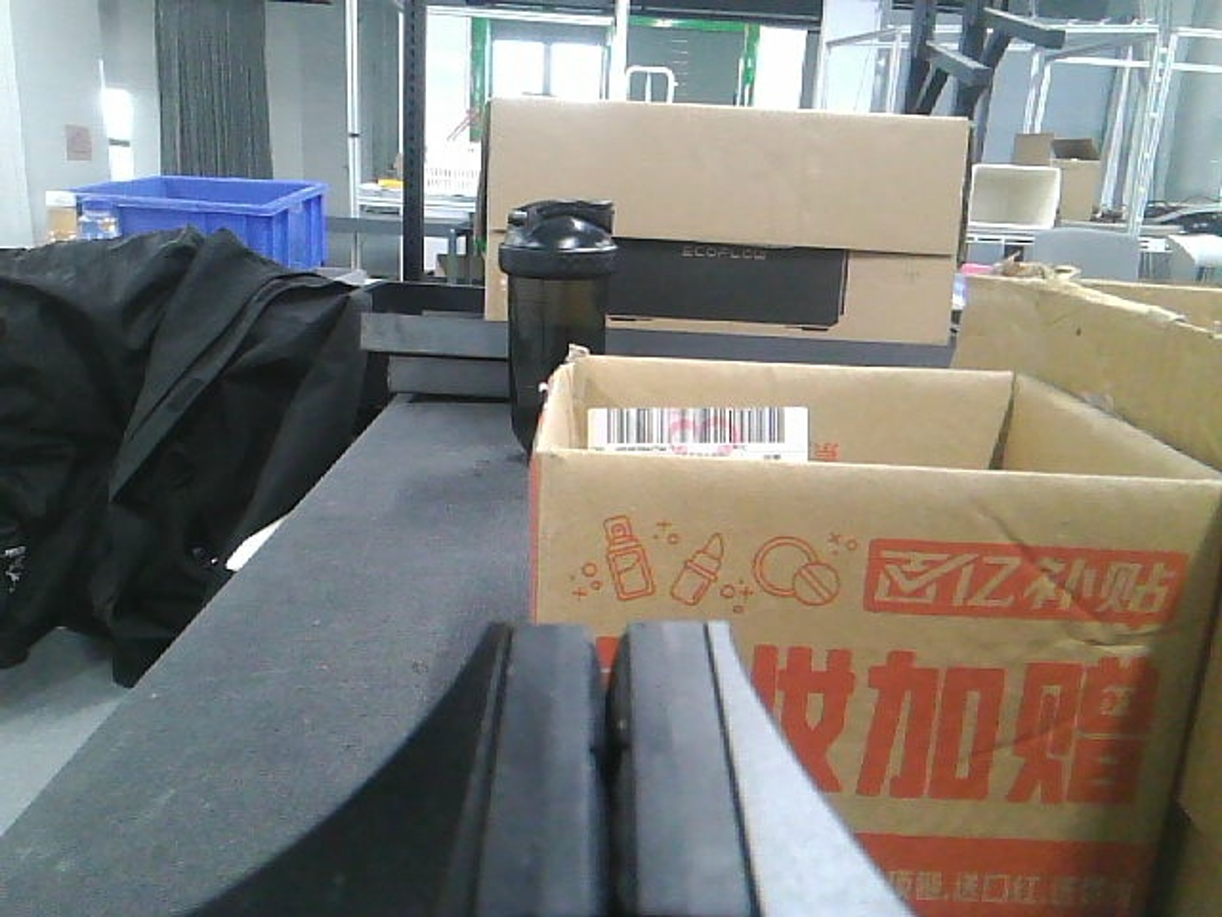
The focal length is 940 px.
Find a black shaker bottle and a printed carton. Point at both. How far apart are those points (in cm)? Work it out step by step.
Black shaker bottle: pixel (558, 316), depth ≈ 72.2 cm
Printed carton: pixel (860, 633), depth ≈ 26.5 cm
Offset in the image plane ≈ 17.1 cm
Depth offset = 72.2 - 26.5 = 45.7 cm
Straight-line distance = sqrt(offset in the image plane^2 + depth offset^2) = sqrt(17.1^2 + 45.7^2) = 48.8 cm
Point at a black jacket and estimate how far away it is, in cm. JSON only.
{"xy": [153, 421], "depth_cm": 104.5}
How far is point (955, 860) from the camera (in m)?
0.28
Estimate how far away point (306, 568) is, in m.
0.56
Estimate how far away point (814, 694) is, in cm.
27.0
